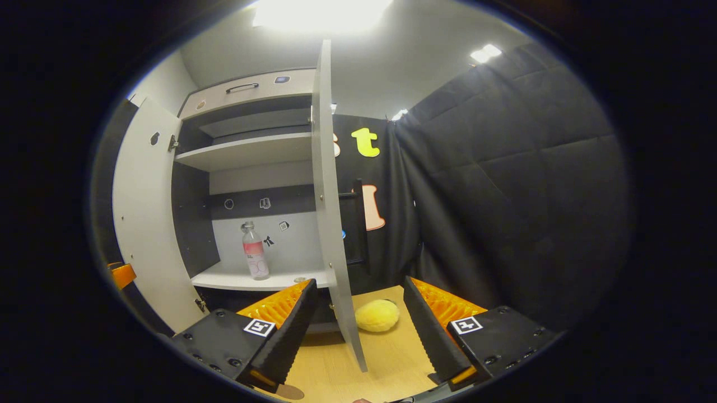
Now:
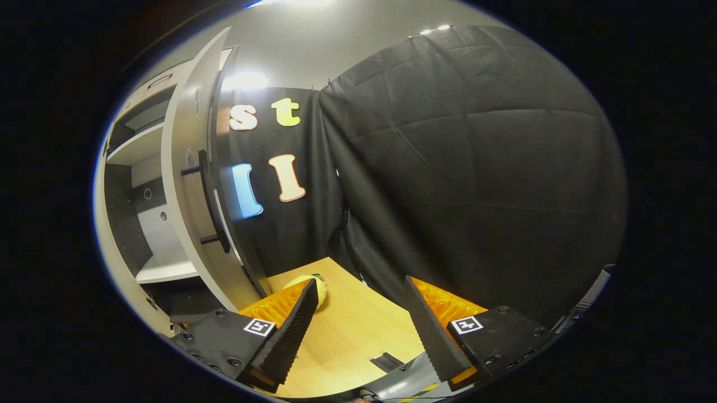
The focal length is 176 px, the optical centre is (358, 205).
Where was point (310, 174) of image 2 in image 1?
[389, 206]
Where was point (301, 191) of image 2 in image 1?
[381, 222]
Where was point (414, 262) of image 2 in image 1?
[479, 292]
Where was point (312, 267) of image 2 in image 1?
[384, 293]
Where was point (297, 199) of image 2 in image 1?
[377, 229]
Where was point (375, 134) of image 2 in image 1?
[456, 169]
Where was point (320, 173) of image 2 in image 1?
[399, 205]
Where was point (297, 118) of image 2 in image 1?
[376, 149]
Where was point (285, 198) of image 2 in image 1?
[368, 227]
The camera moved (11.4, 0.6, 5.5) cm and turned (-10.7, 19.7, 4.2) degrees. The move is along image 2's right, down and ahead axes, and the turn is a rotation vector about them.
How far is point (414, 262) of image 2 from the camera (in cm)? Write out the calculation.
Same point in image 1: (479, 292)
Lens distortion: too large to triangulate
Depth by eye ~ 84.2 cm
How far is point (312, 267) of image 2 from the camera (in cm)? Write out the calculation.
Same point in image 1: (384, 293)
Lens distortion: too large to triangulate
Depth by eye ~ 93.3 cm
